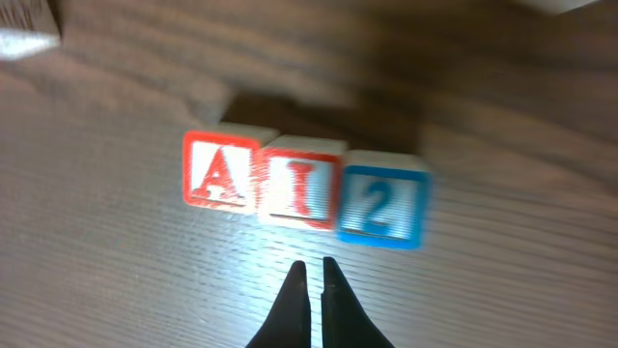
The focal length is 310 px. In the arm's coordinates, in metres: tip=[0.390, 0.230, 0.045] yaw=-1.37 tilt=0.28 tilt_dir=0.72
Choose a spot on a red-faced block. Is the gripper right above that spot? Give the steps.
Red-faced block: at (301, 165)
Going straight down, the gripper lands at: (323, 224)
Error right in the image ≈ -0.004 m
Error up in the image ≈ 0.034 m
Image right, in the arm's axes = (cos(yaw), sin(yaw)) = (cos(-1.37), sin(-1.37)) = (0.199, -0.980)
Image up, in the arm's axes = (-sin(yaw), cos(yaw)) = (0.980, 0.199)
Move = error right × image right + error up × image up = -0.004 × (0.199, -0.980) + 0.034 × (0.980, 0.199) = (0.033, 0.011) m
New position = tip + move = (0.390, 0.230) + (0.033, 0.011) = (0.423, 0.241) m
Length of the move = √(0.033² + 0.011²) = 0.035 m
Lined up (within 0.02 m)? 0.035 ≥ 0.02, so no
